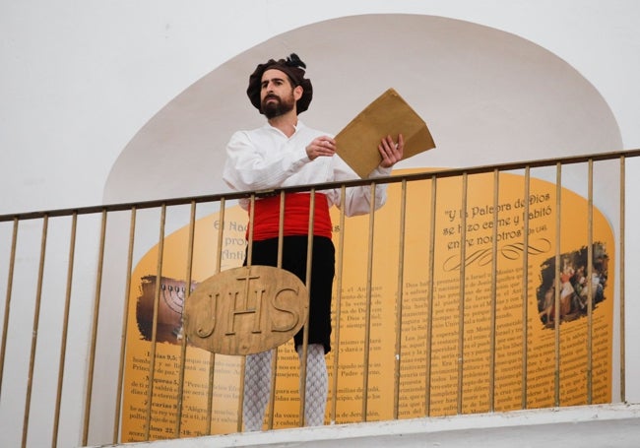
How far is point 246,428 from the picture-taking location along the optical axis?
7344 millimetres

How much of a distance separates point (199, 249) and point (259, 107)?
70.7 inches

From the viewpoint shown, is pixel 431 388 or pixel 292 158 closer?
pixel 292 158

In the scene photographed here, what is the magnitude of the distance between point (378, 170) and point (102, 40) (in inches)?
99.6

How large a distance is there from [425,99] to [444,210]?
62 centimetres

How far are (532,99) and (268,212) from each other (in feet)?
7.09

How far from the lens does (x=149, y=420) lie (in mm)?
7117

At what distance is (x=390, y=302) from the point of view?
9.20 metres

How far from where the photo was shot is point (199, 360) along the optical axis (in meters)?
9.24

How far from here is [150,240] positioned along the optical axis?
939 centimetres

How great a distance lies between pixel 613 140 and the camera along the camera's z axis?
27.8 ft

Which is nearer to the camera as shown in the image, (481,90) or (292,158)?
(292,158)

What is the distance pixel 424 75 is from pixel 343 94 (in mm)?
491

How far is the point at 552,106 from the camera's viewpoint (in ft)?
29.2

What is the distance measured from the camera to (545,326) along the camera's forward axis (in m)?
8.77

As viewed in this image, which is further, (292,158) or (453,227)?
(453,227)

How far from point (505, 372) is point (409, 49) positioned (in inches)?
72.0

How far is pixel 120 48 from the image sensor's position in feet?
30.3

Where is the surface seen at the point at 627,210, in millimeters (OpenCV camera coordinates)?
(1544, -69, 8320)

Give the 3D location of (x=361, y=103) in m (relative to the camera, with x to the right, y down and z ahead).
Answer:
(0.24, -0.68, 9.35)

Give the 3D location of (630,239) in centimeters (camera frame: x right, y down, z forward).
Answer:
(154, 8, 824)
